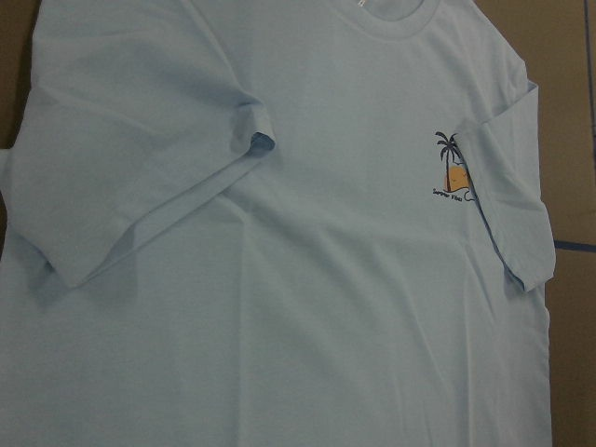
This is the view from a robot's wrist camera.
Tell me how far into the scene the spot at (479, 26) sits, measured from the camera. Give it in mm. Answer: 471 mm
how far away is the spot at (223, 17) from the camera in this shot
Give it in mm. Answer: 305 mm
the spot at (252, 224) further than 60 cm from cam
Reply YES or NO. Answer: NO
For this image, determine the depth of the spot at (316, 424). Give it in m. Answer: 0.310 m
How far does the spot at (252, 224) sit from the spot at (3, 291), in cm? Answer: 14.7 cm
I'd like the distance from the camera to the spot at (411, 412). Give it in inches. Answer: 14.1 in
